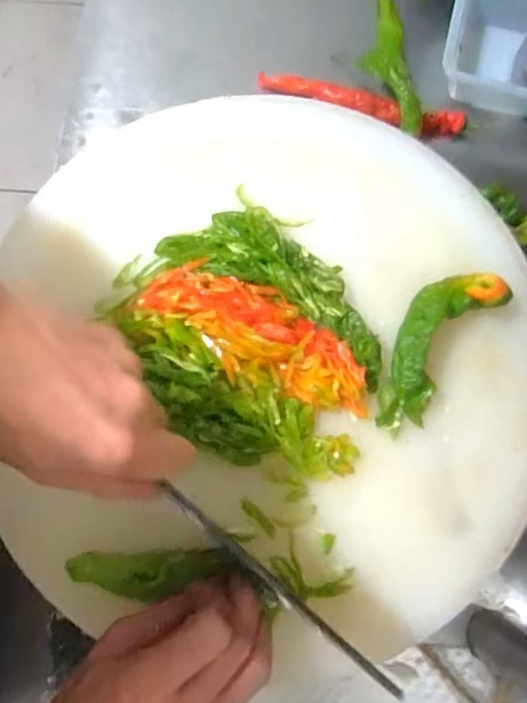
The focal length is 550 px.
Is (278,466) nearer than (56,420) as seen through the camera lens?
No

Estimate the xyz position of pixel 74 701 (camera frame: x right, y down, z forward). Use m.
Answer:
(-0.095, 0.174, 0.299)

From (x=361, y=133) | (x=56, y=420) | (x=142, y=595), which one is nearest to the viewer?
(x=56, y=420)

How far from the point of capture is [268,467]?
0.386 metres

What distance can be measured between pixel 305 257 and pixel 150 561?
0.229 m

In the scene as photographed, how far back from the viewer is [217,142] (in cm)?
44.6

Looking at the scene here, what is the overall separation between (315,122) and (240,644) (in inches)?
14.48

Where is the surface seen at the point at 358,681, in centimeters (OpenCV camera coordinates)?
(7.5, 25.9, 47.5)

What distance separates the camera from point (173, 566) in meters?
0.361

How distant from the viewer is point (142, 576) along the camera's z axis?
355 millimetres

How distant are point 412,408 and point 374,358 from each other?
0.142ft

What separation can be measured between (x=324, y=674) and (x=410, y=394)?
0.252m

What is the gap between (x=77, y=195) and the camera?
1.434 ft

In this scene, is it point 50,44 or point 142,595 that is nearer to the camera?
point 142,595

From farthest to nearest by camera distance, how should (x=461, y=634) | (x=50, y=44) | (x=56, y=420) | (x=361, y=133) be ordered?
(x=50, y=44)
(x=461, y=634)
(x=361, y=133)
(x=56, y=420)

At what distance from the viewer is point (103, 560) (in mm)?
361

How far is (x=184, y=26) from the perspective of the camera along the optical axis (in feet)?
1.921

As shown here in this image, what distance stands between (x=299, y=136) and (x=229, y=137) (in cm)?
5.8

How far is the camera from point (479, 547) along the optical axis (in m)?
0.380

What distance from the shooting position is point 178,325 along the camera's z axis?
0.381m

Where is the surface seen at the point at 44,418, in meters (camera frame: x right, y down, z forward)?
(-0.095, 0.027, 0.242)

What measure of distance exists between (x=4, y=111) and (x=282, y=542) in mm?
1523

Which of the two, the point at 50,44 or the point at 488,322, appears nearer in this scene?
the point at 488,322
